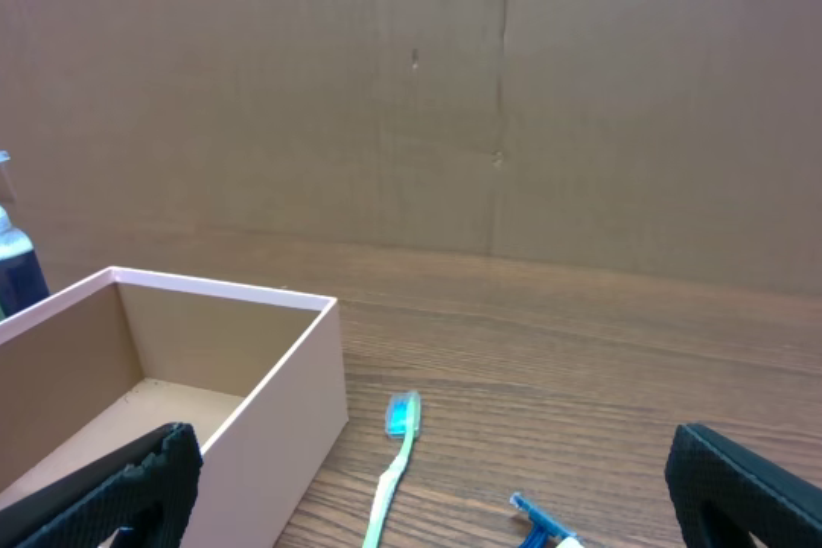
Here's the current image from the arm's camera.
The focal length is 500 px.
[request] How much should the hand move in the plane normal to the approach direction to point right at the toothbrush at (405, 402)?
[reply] Left 1.8 cm and down 18.0 cm.
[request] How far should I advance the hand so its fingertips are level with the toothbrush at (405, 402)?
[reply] 23.4 cm.
